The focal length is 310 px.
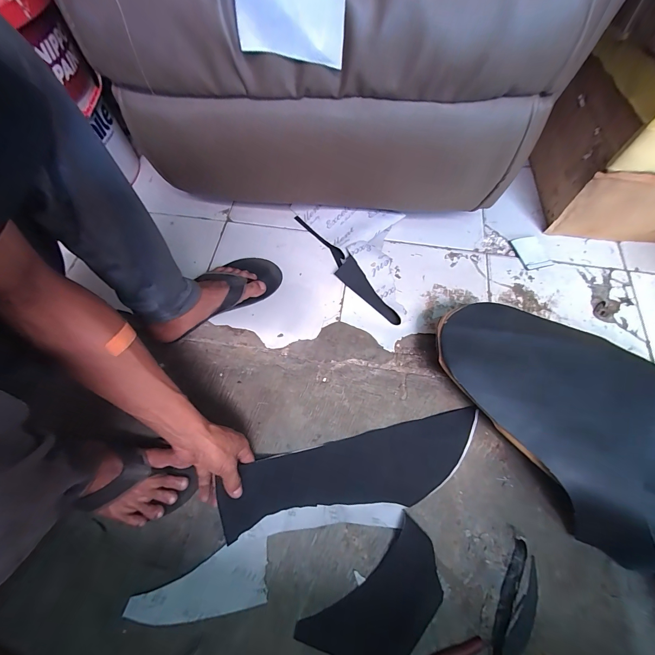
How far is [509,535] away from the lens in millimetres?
475

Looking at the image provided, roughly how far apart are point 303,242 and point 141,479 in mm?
533

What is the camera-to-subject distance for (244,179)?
2.123 feet

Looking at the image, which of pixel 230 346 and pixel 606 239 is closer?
pixel 230 346

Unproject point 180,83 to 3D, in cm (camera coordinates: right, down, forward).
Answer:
(-21.5, -35.7, 45.4)

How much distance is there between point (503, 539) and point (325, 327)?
1.464 ft

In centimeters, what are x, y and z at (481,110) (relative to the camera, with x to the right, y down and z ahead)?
(23.4, -33.0, 47.3)

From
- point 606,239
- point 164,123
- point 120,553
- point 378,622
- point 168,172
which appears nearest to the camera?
point 378,622

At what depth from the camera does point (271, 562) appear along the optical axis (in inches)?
17.97

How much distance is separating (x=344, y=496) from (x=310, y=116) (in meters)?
0.616

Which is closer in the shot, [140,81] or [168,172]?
[140,81]

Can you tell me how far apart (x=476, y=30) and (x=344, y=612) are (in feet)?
2.938

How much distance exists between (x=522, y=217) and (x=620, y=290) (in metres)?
0.253

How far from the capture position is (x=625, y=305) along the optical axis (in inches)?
25.22

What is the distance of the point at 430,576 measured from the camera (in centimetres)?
44.0

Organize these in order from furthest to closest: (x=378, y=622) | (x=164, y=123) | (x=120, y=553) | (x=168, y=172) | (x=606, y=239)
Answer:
1. (x=606, y=239)
2. (x=168, y=172)
3. (x=164, y=123)
4. (x=120, y=553)
5. (x=378, y=622)

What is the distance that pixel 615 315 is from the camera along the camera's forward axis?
63.1 cm

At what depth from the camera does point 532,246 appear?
69.4 cm

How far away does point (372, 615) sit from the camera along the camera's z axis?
42.5 cm

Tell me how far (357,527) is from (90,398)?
0.488 metres

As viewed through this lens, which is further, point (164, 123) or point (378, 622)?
point (164, 123)

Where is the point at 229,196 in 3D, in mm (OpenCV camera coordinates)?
(-216, -288, 682)

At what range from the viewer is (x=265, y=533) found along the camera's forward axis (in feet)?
1.538
